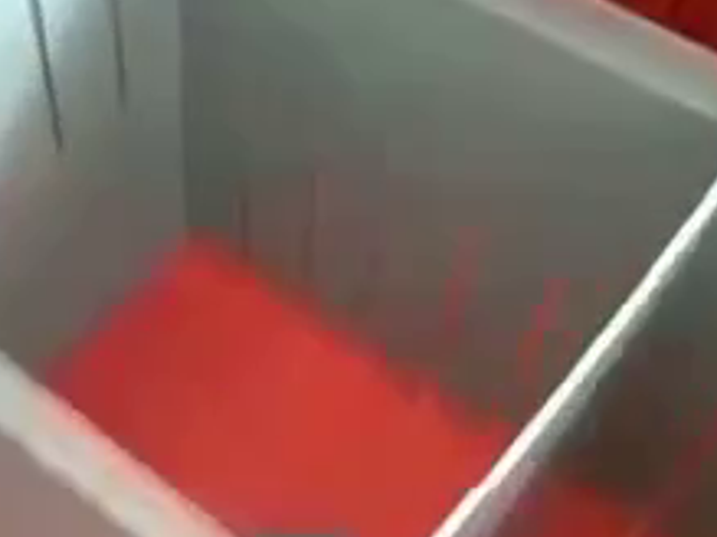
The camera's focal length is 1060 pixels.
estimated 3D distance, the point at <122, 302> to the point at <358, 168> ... 5.2in
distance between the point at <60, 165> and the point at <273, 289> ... 4.7in
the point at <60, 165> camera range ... 14.5in
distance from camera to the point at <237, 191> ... 16.8in
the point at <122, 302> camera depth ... 17.7in
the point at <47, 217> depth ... 14.8in
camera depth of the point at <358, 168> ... 14.9in
